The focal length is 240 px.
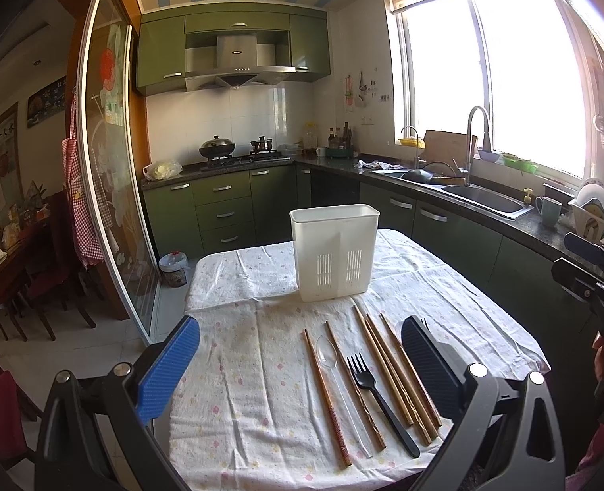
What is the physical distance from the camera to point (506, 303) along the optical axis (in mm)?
586

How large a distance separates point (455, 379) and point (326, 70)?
8.341 ft

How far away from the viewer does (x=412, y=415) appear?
8.67 inches

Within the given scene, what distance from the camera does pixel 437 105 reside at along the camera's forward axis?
1.279 m

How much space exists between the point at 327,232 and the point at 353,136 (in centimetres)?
196.1

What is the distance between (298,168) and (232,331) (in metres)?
1.776

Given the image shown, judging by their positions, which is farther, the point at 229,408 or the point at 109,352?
the point at 109,352

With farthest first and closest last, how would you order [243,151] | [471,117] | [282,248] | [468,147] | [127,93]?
[243,151]
[127,93]
[468,147]
[471,117]
[282,248]

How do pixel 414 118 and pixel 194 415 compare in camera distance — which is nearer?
pixel 194 415

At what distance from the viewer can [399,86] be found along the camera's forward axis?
1448mm

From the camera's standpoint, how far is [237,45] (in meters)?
1.573

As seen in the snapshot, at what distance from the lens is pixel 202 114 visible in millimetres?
1990

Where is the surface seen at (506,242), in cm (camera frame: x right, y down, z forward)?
(64.1, -1.5, 56.9)

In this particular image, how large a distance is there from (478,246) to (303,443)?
793 millimetres

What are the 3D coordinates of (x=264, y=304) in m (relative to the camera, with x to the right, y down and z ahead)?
(-0.068, 0.108, 0.439)

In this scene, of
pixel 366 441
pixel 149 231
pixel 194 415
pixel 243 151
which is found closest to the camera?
pixel 366 441

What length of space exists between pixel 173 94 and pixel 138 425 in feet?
8.476

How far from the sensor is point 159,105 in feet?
5.805

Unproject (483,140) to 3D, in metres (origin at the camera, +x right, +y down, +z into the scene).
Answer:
(0.787, -0.460, 0.766)

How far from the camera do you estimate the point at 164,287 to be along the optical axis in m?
1.726

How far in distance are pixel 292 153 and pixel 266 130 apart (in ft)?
1.207

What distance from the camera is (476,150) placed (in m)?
1.045

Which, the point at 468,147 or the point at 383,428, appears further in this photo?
the point at 468,147
